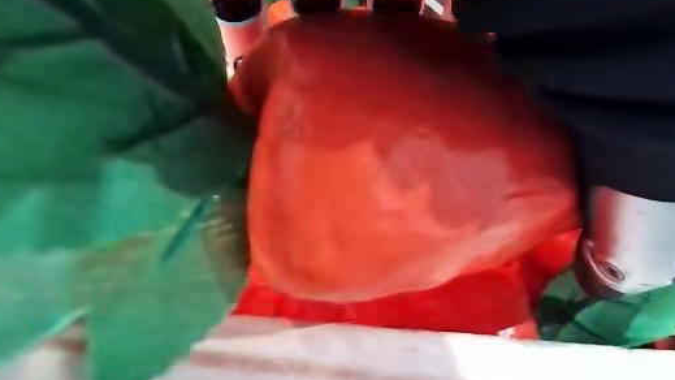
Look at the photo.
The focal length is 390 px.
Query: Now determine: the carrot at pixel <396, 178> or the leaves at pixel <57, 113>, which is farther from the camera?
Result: The carrot
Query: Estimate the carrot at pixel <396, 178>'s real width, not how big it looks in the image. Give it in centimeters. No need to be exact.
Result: 6 centimeters
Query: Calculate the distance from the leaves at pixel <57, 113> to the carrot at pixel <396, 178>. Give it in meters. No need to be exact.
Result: 0.05 meters
